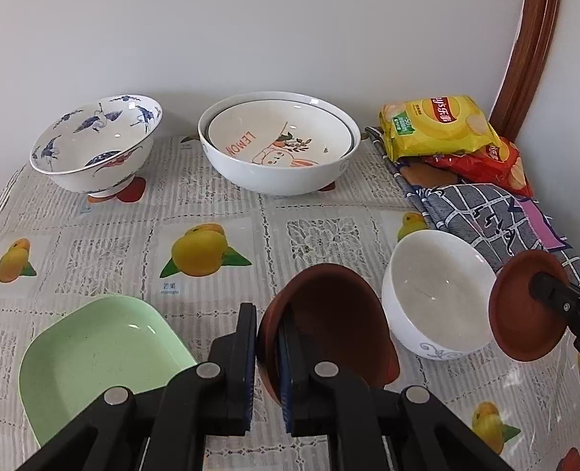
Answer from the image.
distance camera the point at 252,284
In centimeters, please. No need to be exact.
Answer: around 27 centimeters
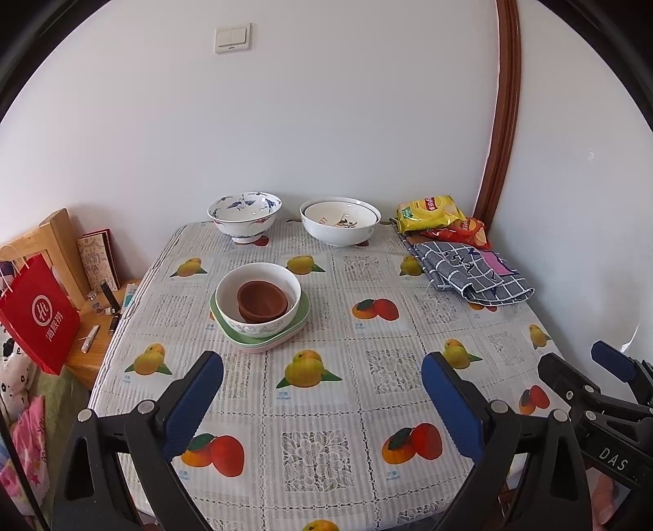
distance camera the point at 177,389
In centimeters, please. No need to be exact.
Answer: around 8 centimeters
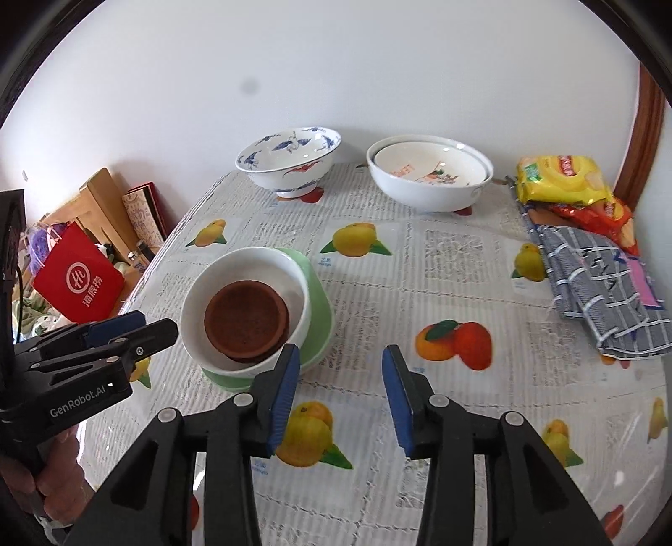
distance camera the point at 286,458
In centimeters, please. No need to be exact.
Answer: around 19 centimeters
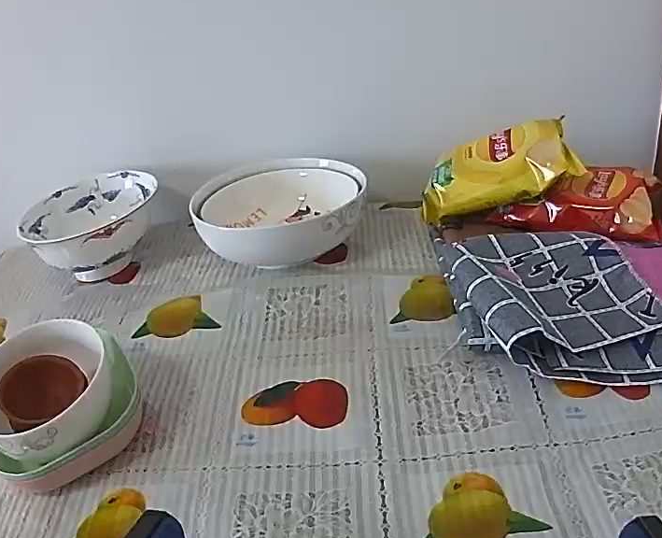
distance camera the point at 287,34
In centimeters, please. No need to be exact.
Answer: around 66 centimeters
